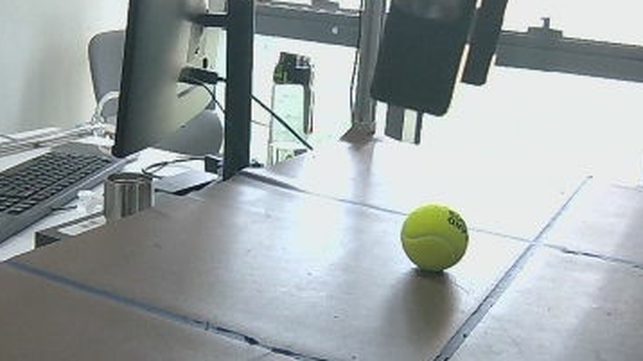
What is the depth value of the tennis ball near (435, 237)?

80.2 centimeters

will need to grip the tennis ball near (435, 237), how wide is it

6.8 centimeters

